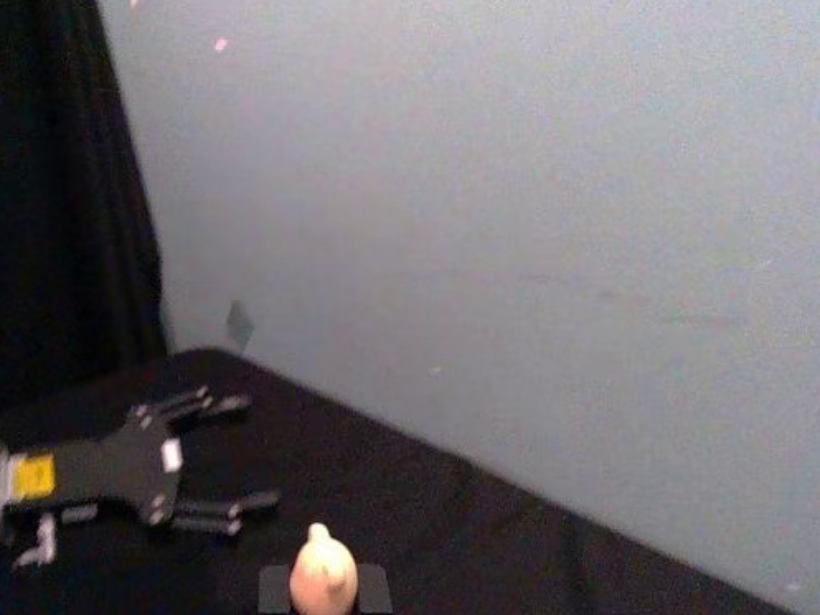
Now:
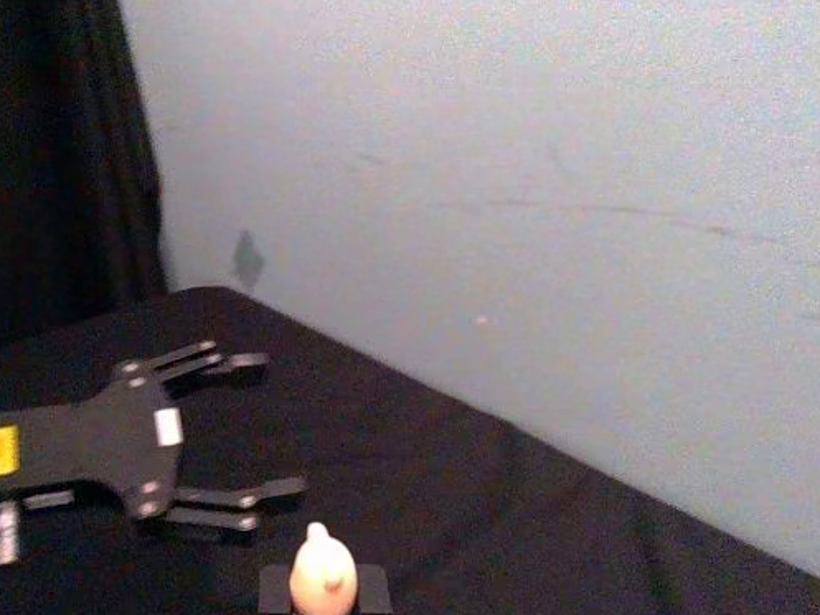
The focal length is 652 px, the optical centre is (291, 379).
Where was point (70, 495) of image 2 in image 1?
[94, 508]
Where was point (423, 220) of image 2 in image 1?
[385, 287]
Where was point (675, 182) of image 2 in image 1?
[574, 256]
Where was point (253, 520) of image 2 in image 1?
[238, 526]
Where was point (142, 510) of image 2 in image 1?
[152, 519]
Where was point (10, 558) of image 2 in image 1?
[51, 557]
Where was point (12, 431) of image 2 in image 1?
[49, 460]
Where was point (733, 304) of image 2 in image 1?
[626, 351]
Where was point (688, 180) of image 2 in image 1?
[583, 255]
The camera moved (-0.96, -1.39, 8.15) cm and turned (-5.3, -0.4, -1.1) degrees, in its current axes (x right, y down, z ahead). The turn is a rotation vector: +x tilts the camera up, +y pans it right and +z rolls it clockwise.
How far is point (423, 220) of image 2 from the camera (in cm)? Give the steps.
Match in image 1: (385, 287)
Lens distortion: small
Without the rotation = (385, 287) rotated by (5.3, 0.4, 1.1) degrees = (394, 226)
Parallax in x = 394 - 423 = -29 px
Pixels from centre = 394 - 291 = 103 px
Depth = (focal length · move right - pixels from centre · move ahead) / parallax = (652 · (-0.96) - 103 · 8.15) / (-29) = (-625.92 - 839.45) / (-29) = -1465.37 / (-29) = 50.5 cm
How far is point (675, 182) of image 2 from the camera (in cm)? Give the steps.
Match in image 1: (574, 256)
Lens distortion: small
Without the rotation = (574, 256) rotated by (5.3, 0.4, 1.1) degrees = (589, 197)
Parallax in x = 589 - 675 = -86 px
Pixels from centre = 589 - 291 = 298 px
Depth = (focal length · move right - pixels from centre · move ahead) / parallax = (652 · (-0.96) - 298 · 8.15) / (-86) = (-625.92 - 2428.7) / (-86) = -3054.62 / (-86) = 35.5 cm
